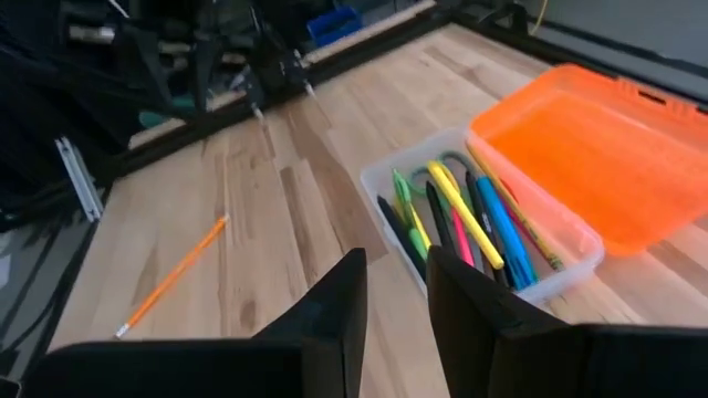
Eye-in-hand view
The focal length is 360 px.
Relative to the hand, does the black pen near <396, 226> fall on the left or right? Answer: right
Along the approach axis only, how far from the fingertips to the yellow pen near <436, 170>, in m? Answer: 0.26 meters
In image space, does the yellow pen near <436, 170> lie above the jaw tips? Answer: yes
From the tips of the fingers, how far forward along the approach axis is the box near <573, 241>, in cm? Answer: 16 centimeters
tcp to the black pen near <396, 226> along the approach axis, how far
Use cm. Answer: 22 centimeters
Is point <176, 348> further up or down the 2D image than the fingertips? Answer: down
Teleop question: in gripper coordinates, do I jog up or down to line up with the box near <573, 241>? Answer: down
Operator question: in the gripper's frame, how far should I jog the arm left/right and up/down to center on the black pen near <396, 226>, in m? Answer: right by 0.02 meters / down by 0.09 meters
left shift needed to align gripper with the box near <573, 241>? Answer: no
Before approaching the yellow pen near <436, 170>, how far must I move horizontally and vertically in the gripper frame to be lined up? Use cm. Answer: right by 7 centimeters / down by 4 centimeters
